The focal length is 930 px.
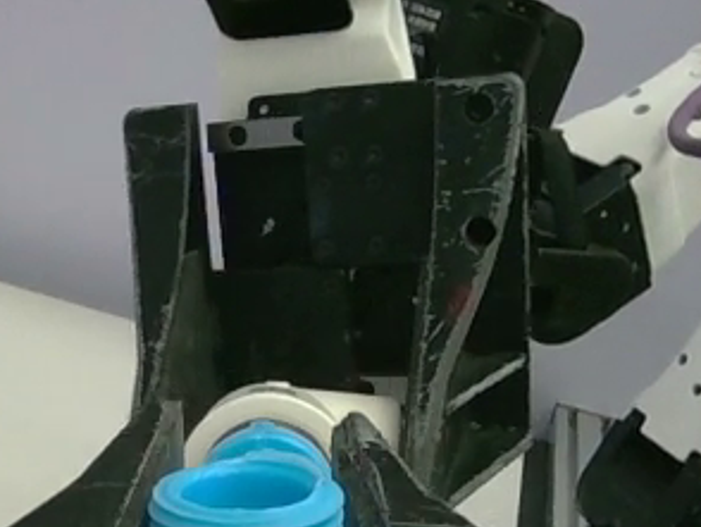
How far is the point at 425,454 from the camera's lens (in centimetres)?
20.1

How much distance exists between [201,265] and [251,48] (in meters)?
0.069

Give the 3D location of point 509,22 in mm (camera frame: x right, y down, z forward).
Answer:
(52, -80, 322)

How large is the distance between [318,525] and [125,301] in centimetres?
88.2

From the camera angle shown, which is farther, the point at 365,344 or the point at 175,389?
the point at 365,344

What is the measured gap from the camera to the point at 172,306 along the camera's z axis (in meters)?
0.241

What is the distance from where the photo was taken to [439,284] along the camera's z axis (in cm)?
22.7

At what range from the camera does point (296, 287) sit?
270mm

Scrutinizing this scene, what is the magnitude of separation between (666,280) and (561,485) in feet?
0.672

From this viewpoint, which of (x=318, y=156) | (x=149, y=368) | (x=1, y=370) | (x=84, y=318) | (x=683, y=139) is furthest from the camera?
(x=84, y=318)

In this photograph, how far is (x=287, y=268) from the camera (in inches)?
10.77

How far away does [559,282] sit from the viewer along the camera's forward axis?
0.358 meters

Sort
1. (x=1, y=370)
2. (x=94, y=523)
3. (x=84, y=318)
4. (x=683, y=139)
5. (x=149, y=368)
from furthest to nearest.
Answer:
(x=84, y=318) → (x=1, y=370) → (x=683, y=139) → (x=149, y=368) → (x=94, y=523)

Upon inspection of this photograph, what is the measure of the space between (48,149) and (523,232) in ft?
2.472

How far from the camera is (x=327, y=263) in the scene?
268 mm

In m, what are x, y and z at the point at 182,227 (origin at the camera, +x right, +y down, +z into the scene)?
(-0.046, -0.010, 0.250)

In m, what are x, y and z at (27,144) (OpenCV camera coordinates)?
(-0.325, -0.120, 0.915)

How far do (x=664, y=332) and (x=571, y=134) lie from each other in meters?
0.484

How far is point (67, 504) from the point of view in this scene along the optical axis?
9.8 cm

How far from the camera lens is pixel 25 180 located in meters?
0.928

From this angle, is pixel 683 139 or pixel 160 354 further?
pixel 683 139

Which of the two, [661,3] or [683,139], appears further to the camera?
[661,3]

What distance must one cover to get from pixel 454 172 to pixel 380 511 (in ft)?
0.493
